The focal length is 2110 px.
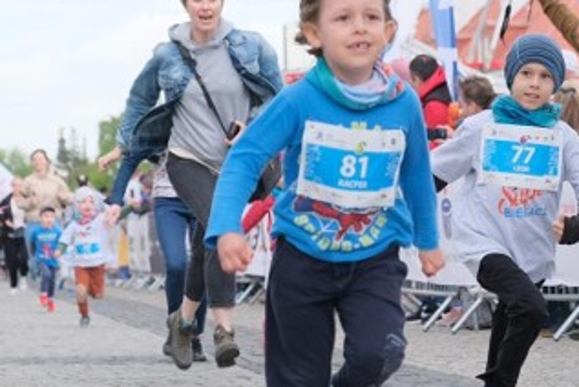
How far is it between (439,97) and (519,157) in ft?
28.8

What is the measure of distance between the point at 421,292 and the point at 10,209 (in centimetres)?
2176

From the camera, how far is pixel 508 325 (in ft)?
24.4

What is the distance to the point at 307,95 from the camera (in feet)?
19.3

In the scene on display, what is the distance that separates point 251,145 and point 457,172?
198 cm

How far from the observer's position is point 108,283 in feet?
129

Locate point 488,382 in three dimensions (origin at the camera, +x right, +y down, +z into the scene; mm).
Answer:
(692, 657, 7324)

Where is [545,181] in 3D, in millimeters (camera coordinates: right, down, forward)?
(910, -42, 7497)

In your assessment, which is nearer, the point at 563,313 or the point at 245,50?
the point at 245,50

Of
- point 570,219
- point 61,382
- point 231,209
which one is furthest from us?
point 61,382

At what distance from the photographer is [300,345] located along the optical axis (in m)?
5.86

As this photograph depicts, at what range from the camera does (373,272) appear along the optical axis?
5.93 m

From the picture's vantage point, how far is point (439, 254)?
5.95 meters

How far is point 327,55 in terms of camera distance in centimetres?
589

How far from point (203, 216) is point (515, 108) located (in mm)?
3926

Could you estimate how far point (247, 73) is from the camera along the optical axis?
1142 centimetres

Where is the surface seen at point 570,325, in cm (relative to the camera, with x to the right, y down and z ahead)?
(194, 91, 1451)

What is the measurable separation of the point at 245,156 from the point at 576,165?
216 centimetres

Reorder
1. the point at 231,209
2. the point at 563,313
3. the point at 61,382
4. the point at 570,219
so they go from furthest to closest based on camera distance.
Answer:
the point at 563,313 > the point at 61,382 > the point at 570,219 > the point at 231,209

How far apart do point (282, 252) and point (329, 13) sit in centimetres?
69

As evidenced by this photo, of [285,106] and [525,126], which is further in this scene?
[525,126]

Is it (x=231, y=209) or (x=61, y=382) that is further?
(x=61, y=382)

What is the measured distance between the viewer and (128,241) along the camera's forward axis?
123 ft
